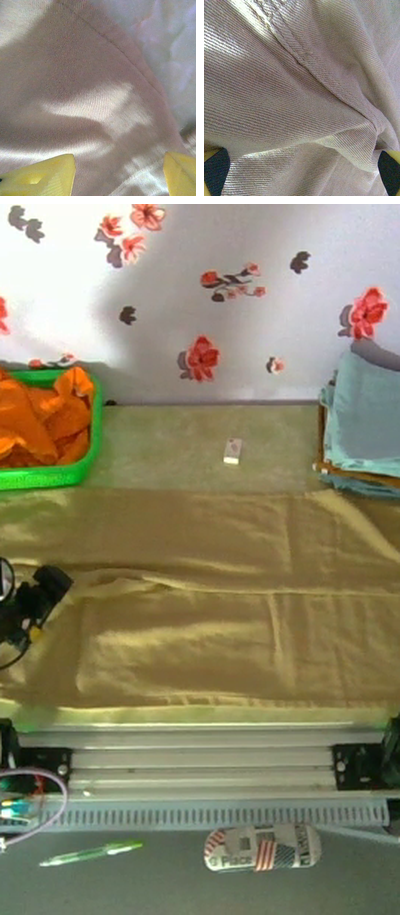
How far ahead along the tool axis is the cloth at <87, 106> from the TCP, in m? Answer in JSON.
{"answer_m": 0.047}

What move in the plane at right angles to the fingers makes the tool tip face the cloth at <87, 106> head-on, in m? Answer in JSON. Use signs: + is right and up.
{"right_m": -0.026, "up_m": 0.011}

